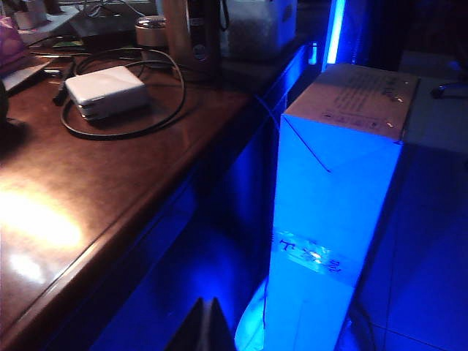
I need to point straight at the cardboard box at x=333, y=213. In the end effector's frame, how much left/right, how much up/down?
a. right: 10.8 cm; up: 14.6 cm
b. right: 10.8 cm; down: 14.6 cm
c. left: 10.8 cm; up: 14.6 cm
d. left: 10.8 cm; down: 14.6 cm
b
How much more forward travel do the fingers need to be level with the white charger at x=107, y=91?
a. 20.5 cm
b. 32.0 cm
b
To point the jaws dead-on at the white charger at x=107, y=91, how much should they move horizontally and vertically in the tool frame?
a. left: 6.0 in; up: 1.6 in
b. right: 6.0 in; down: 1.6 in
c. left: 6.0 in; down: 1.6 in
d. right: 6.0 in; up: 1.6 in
c
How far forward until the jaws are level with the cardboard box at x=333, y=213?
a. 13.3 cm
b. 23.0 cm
b
